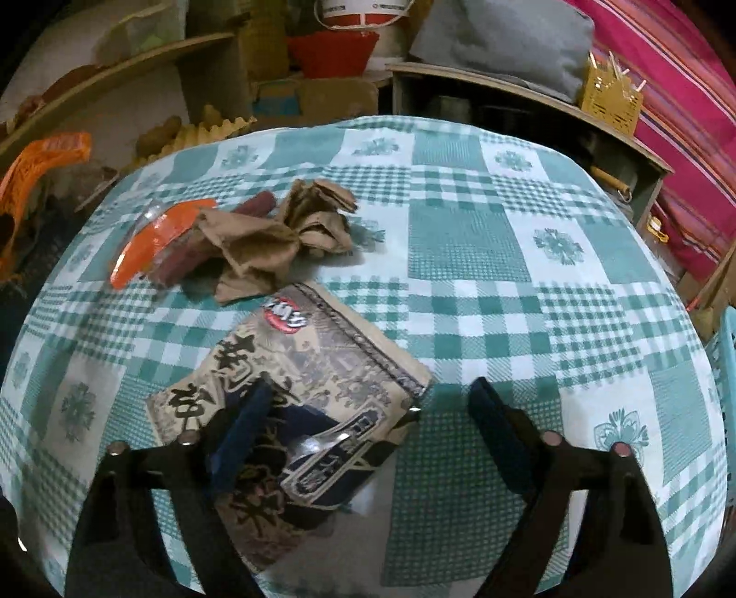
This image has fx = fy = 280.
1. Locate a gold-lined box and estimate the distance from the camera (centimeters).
not in this picture
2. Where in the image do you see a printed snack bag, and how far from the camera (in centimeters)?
column 313, row 368, 11.2 cm
